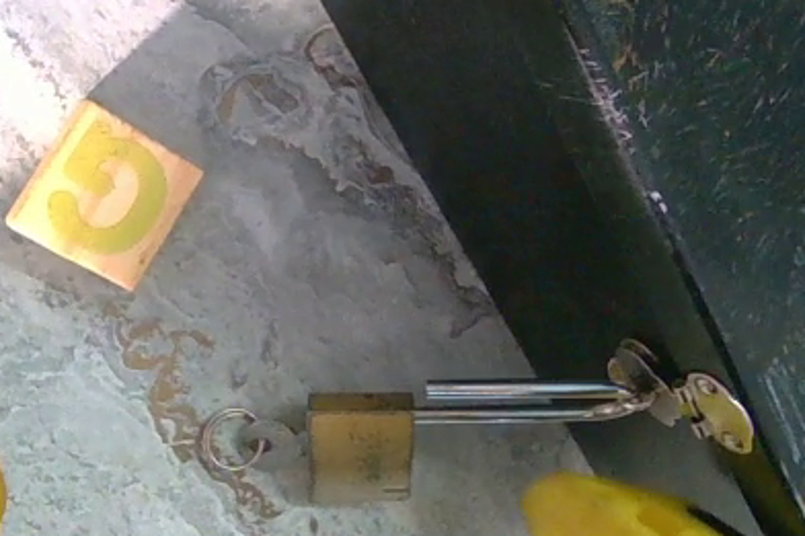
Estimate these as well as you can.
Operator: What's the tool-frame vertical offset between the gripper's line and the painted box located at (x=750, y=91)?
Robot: Up 1.9 centimetres
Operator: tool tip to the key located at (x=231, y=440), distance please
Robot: About 11.7 centimetres
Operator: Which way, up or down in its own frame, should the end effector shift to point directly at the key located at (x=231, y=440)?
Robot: Down
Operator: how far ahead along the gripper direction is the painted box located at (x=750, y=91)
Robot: About 8.1 centimetres
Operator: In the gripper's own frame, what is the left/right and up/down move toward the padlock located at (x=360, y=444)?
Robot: Left 0.9 centimetres, down 7.0 centimetres
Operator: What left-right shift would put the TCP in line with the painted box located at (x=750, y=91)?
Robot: Right 6.8 centimetres
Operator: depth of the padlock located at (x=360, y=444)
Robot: About 19.2 centimetres
